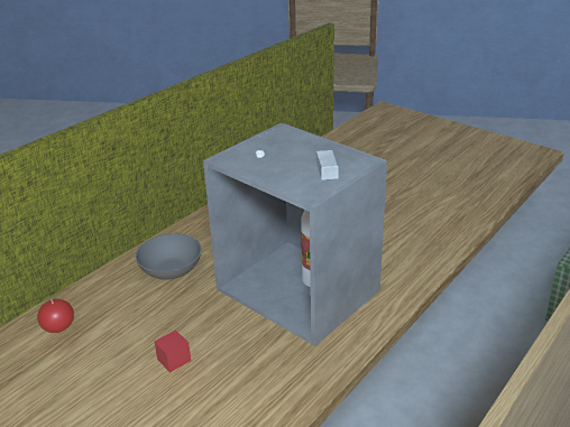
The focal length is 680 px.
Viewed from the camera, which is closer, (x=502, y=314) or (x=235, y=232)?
(x=235, y=232)

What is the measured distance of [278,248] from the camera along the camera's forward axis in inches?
55.35

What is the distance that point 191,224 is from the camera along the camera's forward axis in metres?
1.51

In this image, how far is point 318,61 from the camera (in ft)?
6.76

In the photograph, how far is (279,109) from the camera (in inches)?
78.39

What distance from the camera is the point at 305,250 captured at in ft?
4.12

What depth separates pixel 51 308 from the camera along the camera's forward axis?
1.20 metres

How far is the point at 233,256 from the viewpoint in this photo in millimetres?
1302

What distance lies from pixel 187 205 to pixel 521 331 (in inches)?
47.18

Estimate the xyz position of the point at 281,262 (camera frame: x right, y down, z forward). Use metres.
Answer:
(-0.008, 0.099, 1.364)

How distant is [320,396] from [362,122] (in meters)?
1.03

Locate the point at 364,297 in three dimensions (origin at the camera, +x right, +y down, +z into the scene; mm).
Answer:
(146, 156, 1251)

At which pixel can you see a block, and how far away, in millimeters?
(327, 165), 1085 millimeters

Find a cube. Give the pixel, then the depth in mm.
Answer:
(173, 351), 1119 mm

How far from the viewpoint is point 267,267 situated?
1353mm

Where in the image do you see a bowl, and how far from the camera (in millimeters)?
[168, 256], 1398 millimeters

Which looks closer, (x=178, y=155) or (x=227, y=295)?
(x=227, y=295)

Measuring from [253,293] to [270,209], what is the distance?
0.17 meters

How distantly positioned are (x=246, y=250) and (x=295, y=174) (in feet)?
0.88
